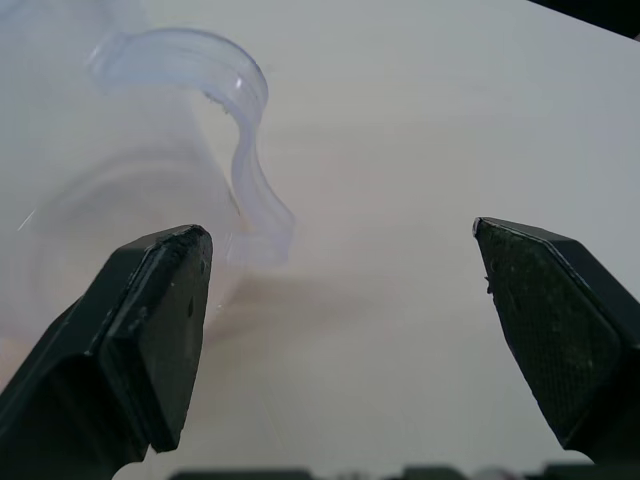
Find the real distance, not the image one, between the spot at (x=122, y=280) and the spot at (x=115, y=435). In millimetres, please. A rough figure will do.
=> 24 millimetres
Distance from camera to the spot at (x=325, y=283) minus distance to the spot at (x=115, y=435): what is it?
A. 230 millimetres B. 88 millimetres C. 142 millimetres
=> B
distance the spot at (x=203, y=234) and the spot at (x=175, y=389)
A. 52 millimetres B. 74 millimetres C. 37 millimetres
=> C
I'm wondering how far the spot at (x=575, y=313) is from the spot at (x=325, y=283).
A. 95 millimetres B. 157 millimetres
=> A
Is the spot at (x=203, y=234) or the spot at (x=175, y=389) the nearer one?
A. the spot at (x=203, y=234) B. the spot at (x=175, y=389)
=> B
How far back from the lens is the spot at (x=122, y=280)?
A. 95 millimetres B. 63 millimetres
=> B
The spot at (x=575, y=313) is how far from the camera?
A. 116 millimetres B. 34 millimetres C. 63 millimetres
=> C
